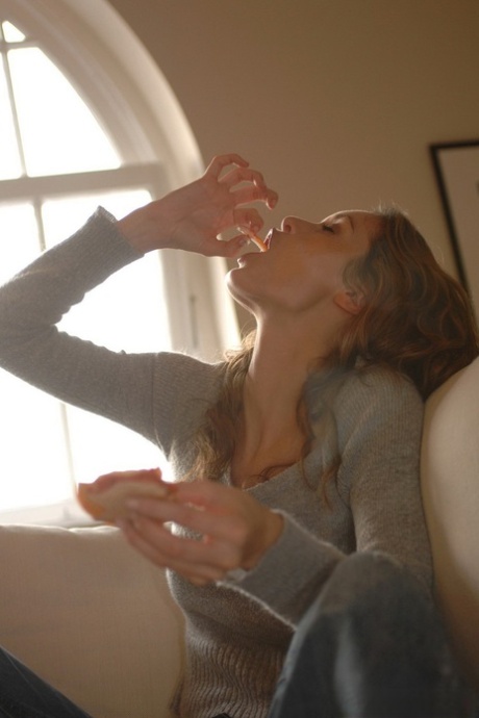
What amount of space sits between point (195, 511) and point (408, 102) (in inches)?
85.7

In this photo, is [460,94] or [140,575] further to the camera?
[460,94]

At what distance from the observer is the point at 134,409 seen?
5.59 ft

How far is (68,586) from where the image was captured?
174 centimetres

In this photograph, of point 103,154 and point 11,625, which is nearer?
point 11,625

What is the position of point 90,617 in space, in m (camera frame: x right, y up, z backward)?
(-0.28, -0.49, -1.72)

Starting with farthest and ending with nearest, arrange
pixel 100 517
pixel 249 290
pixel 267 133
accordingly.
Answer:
pixel 267 133
pixel 249 290
pixel 100 517

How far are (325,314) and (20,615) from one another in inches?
31.0

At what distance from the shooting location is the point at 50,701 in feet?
4.12

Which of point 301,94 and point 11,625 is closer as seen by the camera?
point 11,625

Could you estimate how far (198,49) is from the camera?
9.12ft

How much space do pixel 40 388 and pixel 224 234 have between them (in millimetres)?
982

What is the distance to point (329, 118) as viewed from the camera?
2795 millimetres

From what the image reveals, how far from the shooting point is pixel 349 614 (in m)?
0.91

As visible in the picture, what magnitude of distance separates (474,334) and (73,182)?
170 cm

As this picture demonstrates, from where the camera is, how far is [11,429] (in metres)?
2.81

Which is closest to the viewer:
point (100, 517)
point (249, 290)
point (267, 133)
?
point (100, 517)

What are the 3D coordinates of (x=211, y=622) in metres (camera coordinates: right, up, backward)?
(-0.05, -0.43, -1.50)

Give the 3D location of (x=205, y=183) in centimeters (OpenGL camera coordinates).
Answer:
(-7, 36, -188)

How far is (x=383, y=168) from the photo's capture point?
9.12 ft

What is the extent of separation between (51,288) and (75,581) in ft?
1.83

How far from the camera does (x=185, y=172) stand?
2.90 meters

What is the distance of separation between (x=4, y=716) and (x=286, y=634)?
0.46 metres
